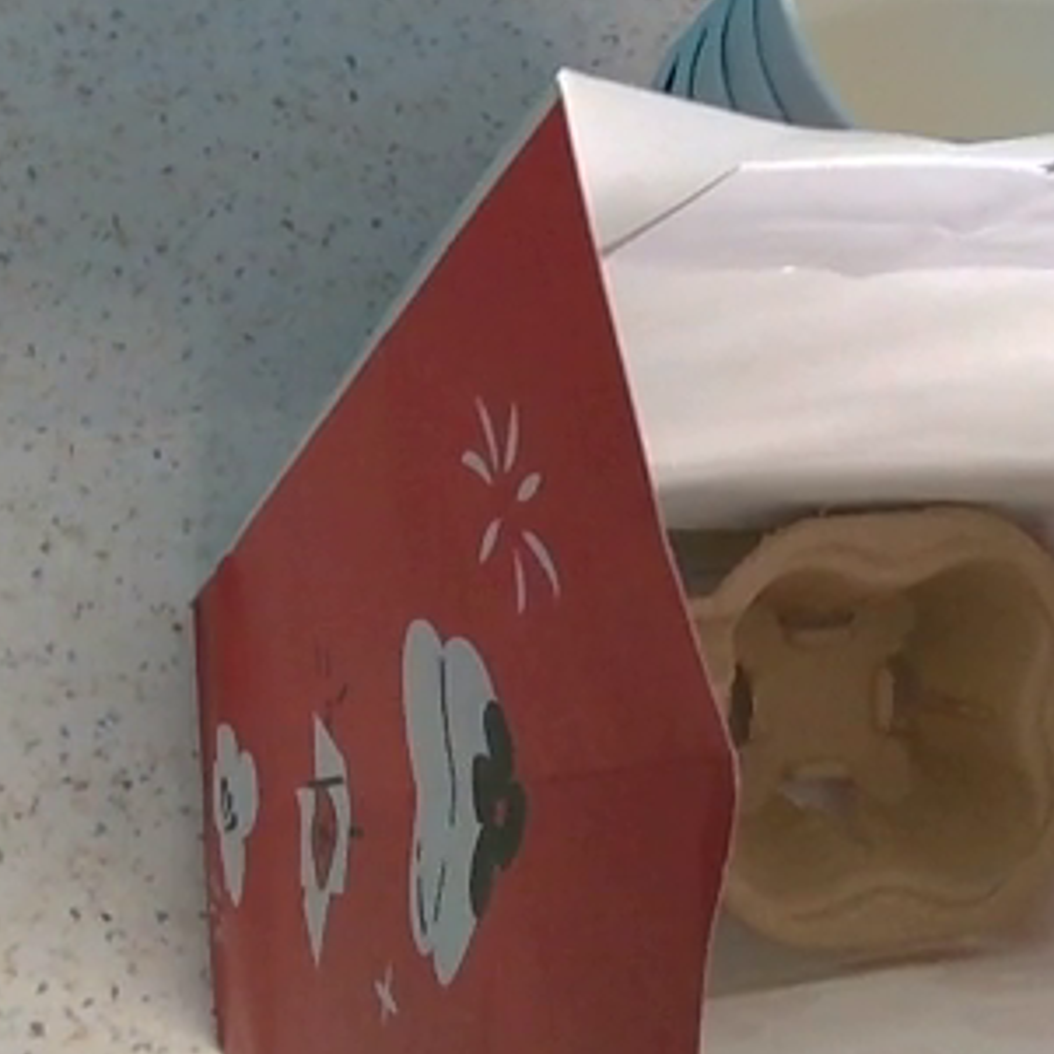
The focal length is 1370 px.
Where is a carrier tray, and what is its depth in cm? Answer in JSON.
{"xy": [901, 716], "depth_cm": 37.5}
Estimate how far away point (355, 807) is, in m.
0.189
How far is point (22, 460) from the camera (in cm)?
34.7
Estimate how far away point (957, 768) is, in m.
0.362
